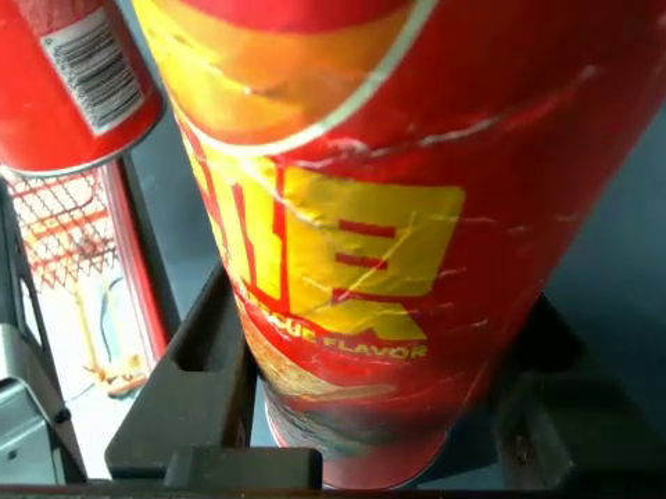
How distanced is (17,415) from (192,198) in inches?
8.07

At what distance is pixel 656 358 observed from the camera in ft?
0.629

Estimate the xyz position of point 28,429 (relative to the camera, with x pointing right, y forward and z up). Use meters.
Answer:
(-0.209, 0.309, -0.124)

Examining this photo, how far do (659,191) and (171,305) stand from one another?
0.257 meters

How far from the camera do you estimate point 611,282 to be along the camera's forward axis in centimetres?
21.5

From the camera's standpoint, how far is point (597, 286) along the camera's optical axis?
21.4cm

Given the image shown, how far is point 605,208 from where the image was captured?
240 mm

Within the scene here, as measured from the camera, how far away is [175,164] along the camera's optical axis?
26.8 cm

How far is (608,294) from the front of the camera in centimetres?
21.1

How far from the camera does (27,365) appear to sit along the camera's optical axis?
1.035 ft

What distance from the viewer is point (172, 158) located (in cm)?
27.1

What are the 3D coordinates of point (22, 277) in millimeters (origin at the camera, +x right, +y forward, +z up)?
(-269, 391, -25)

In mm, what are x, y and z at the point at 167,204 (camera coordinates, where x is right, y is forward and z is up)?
(-91, 249, 25)

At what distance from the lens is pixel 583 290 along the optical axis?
0.213 m
